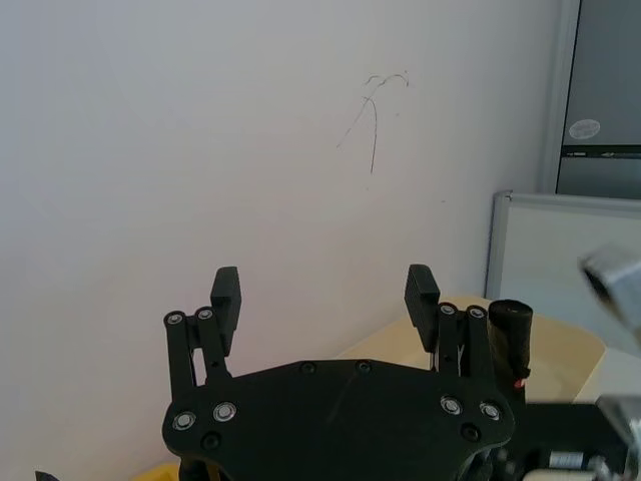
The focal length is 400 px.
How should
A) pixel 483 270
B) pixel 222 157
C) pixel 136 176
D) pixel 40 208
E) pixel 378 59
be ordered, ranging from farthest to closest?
pixel 483 270 > pixel 378 59 > pixel 222 157 > pixel 136 176 > pixel 40 208

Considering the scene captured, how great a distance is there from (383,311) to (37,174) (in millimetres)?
539

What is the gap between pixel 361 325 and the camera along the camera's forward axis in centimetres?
65.3

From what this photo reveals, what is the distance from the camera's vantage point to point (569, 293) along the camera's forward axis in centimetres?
83.4

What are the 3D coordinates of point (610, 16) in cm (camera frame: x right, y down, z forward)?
(70.2, -53.1, 95.4)

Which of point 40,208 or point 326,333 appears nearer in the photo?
point 40,208

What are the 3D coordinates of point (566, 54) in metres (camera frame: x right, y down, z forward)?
(0.637, -0.469, 1.019)

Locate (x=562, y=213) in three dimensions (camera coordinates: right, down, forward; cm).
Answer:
(49.7, -4.2, 81.1)

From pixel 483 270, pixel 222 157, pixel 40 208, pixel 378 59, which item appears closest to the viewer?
pixel 40 208

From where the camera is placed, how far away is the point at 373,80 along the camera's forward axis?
21.78 inches

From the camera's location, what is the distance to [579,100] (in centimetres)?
104.3

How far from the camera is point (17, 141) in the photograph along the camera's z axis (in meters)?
0.291

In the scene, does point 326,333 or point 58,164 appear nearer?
point 58,164

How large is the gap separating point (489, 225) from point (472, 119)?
0.904ft

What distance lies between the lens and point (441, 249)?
0.792 meters

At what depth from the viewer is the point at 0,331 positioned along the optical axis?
1.003 ft

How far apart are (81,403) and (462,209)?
0.719 metres

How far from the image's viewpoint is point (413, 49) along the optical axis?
60.2 cm

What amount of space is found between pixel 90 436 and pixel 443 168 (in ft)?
2.155

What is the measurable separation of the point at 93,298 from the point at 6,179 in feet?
0.387

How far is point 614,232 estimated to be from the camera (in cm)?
75.4

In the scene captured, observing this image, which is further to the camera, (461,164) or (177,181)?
(461,164)

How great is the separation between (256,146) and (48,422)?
325 mm
